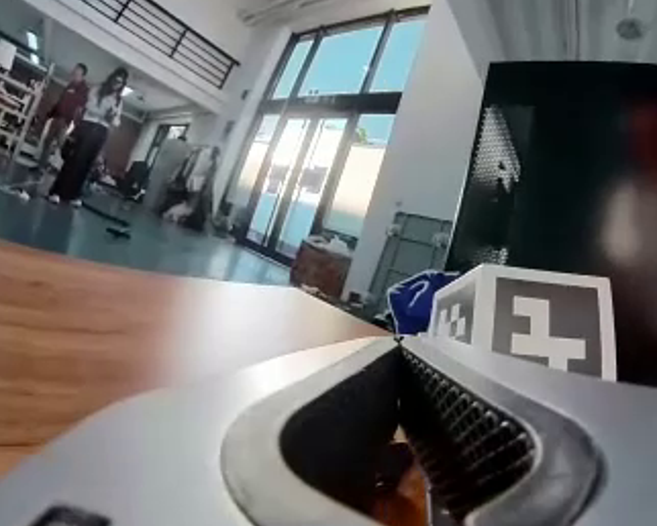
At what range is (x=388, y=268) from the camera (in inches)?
129.26

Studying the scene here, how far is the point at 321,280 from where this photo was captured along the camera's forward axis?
11.915 feet

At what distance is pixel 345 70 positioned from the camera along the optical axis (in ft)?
15.034

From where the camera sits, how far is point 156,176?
6522mm

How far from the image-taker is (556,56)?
5.760ft

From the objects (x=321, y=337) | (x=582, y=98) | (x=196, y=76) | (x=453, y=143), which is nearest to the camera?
(x=582, y=98)

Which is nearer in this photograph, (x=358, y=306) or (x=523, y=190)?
(x=523, y=190)

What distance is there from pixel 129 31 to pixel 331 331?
6.597 m

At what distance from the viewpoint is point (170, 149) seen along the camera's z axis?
21.093 feet

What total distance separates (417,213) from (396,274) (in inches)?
26.98

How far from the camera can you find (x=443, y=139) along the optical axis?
2.980 metres

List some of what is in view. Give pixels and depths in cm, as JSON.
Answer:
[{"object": "fridge", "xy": [647, 213], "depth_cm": 19.9}]

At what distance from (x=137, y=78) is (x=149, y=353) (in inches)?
294.96

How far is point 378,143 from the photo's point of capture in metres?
3.961

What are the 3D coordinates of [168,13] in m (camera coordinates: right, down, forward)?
(-3.361, -4.483, 4.553)

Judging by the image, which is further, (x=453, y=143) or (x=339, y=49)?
(x=339, y=49)

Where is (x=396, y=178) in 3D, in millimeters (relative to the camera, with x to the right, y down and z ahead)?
(755, -944, 3318)

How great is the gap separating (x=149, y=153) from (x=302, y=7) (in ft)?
16.386
